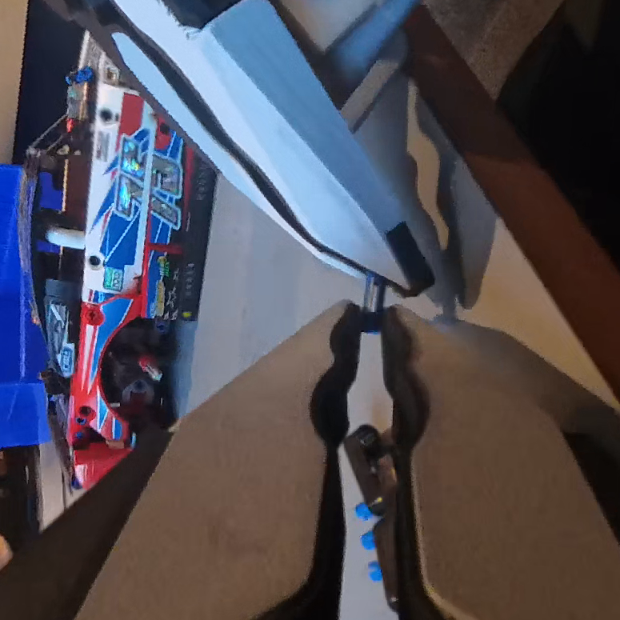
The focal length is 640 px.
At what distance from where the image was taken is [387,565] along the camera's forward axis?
0.493 ft

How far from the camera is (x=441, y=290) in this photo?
15.4 centimetres

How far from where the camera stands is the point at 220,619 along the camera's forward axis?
0.067 metres

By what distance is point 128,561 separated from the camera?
7.5 cm

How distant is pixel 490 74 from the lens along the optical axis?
103.7 cm

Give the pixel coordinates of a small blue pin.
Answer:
(374, 301)

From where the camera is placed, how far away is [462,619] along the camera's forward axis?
0.064m

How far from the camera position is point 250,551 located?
75mm
